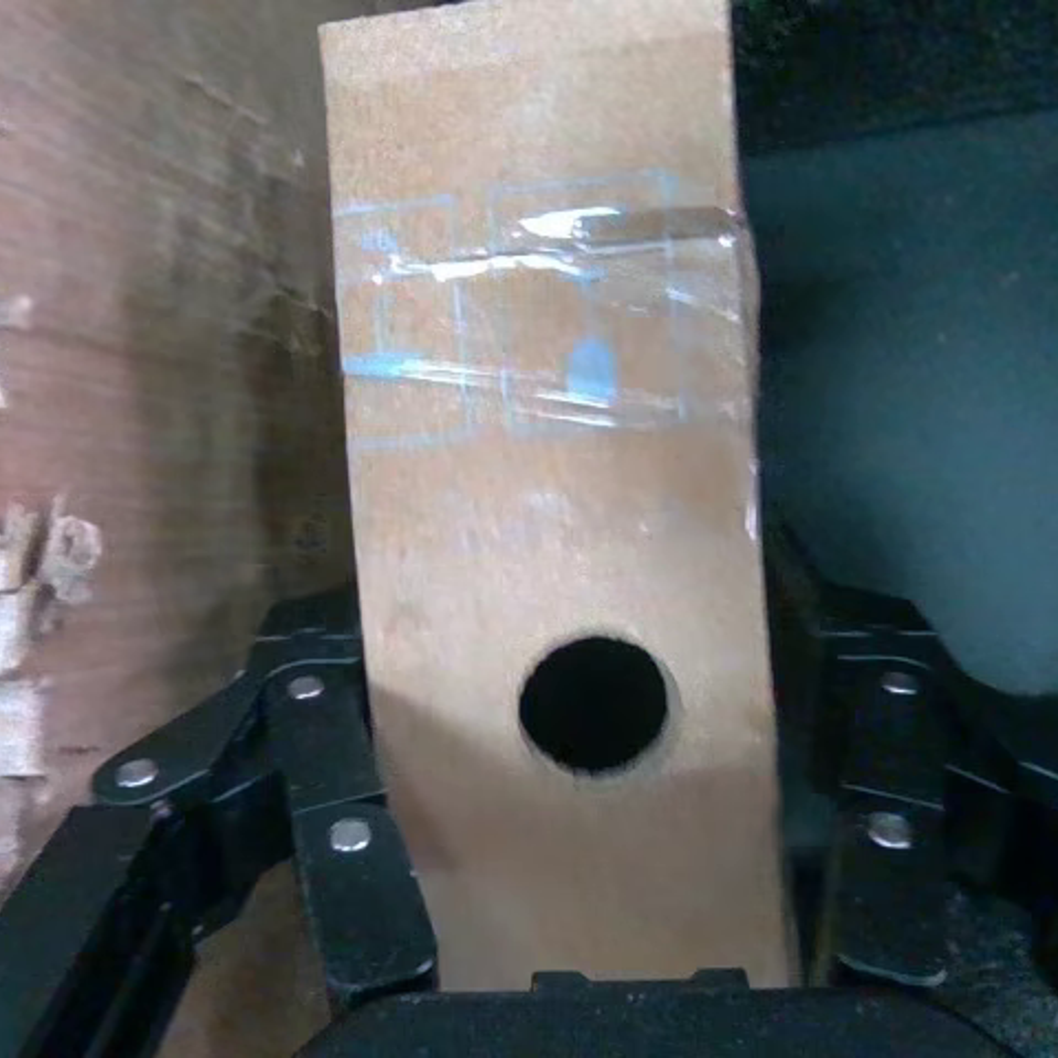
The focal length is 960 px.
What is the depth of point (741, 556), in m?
0.125
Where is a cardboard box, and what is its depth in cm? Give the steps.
Position in the image: (545, 441)
Opposite edges: (352, 510), (757, 485)
Apparent size = sqrt((757 - 352)**2 + (510 - 485)**2) = 406 px
Actual size ~ 5.4 cm
Depth = focal length * actual size / apparent size = 960 * 5.4 / 406 = 12.8 cm
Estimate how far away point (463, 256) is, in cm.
12.9
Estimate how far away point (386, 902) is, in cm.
8.7
